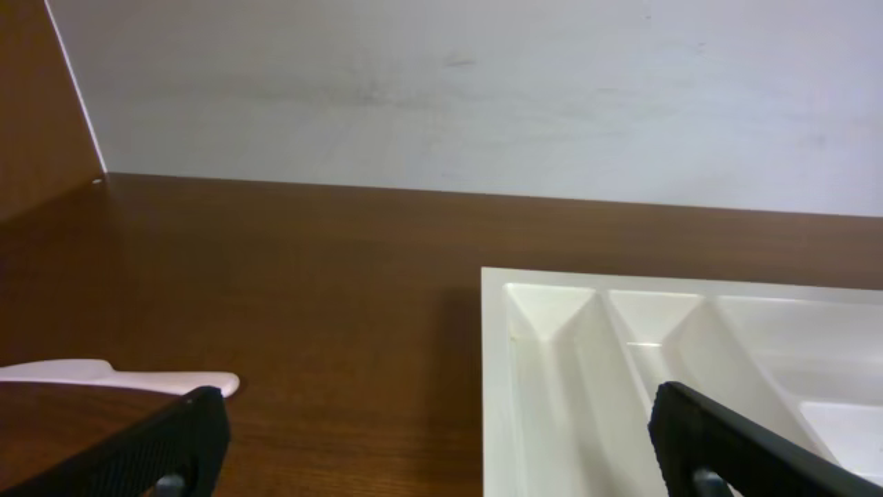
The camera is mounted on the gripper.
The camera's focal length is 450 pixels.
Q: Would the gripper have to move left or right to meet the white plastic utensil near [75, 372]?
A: Left, I think.
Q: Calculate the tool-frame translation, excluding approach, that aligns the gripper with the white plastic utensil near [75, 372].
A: Shift 10.5 inches left and 5.8 inches down.
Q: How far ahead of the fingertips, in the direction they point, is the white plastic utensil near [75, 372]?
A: It's 7.0 inches.
